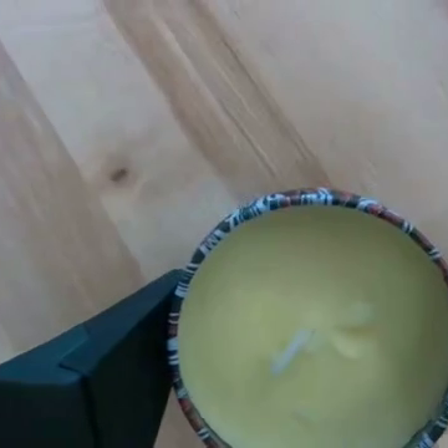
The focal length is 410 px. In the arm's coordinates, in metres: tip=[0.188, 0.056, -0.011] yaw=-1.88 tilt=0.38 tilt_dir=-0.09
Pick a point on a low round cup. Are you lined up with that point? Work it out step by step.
Low round cup: pixel (316, 326)
Spot straight below the gripper: (317, 289)
Offset right in the image: about -0.001 m
Offset up in the image: about -0.004 m
Image right, in the arm's axes = (cos(yaw), sin(yaw)) = (cos(-1.88), sin(-1.88)) = (-0.304, -0.953)
Image up, in the arm's axes = (-sin(yaw), cos(yaw)) = (0.953, -0.304)
Move = offset right * image right + offset up * image up = -0.001 * (-0.304, -0.953) + (-0.004) * (0.953, -0.304) = (-0.004, 0.002) m
Goal = tip + move = (0.188, 0.056) + (-0.004, 0.002) = (0.184, 0.058) m
Distance to move = sqrt((-0.004)^2 + 0.002^2) = 0.004 m
Lined up (within 0.02 m)? 0.004 < 0.02, so yes
